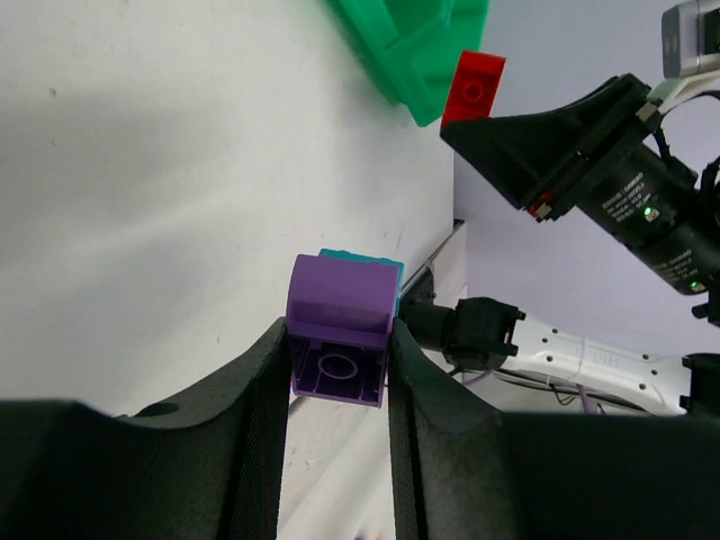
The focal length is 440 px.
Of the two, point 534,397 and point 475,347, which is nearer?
point 475,347

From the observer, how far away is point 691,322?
28.23 inches

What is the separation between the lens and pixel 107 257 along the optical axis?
0.764ft

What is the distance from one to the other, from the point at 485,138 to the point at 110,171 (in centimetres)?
23.0

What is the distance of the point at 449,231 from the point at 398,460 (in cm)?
68.7

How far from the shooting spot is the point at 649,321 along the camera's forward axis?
748mm

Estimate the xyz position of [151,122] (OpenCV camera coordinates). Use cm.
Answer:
(-11.6, -8.4, 24.4)

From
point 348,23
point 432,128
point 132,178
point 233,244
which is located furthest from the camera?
point 432,128

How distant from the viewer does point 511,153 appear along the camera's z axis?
294mm

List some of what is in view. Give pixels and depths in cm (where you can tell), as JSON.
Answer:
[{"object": "cyan brick", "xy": [358, 258]}, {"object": "purple brick", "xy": [340, 326], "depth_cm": 13.1}]

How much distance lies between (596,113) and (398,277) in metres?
0.21

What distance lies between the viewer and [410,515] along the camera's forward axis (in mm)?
89

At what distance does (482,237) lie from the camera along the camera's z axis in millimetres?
824

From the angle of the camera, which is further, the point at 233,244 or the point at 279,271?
the point at 279,271

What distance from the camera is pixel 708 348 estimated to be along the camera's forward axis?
2.370ft

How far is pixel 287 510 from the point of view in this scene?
1.402 feet

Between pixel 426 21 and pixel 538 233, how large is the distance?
0.48 m

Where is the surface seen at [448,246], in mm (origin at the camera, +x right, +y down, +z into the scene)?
(153, -44, 749)
